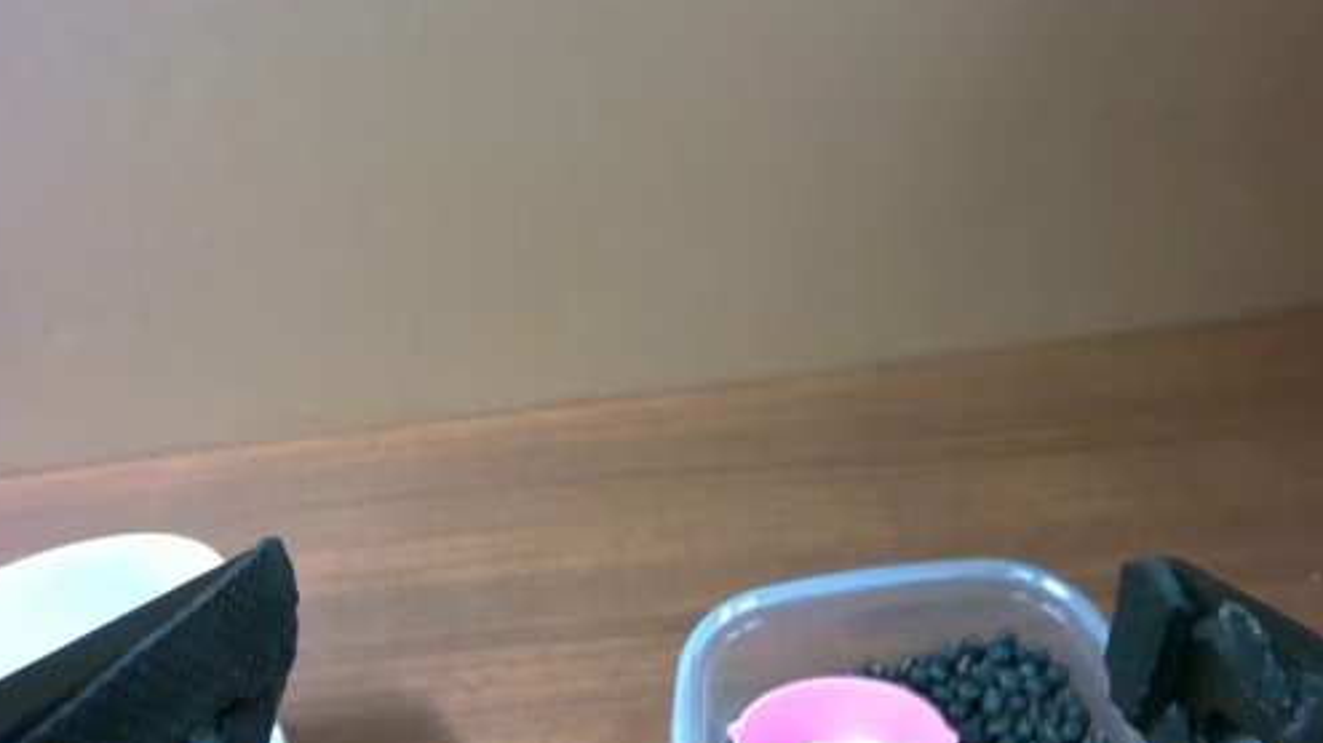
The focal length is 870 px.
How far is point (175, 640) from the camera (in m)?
0.07
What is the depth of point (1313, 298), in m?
0.65
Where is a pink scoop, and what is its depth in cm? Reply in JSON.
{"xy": [829, 720], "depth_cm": 32.5}
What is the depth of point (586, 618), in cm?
44.8
